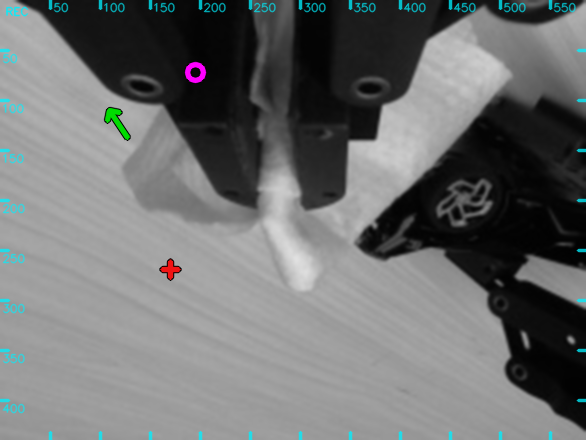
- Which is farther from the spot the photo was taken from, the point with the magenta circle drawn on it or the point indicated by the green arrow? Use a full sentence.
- Between the point with the magenta circle drawn on it and the point indicated by the green arrow, the object deeper in the scene is the point indicated by the green arrow.
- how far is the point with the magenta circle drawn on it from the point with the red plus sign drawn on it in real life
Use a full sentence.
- The distance of the point with the red plus sign drawn on it from the point with the magenta circle drawn on it is about 17.3 cm.
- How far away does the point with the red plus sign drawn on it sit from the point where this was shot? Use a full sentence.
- As far as I can tell, the point with the red plus sign drawn on it is 23.7 cm from the camera.
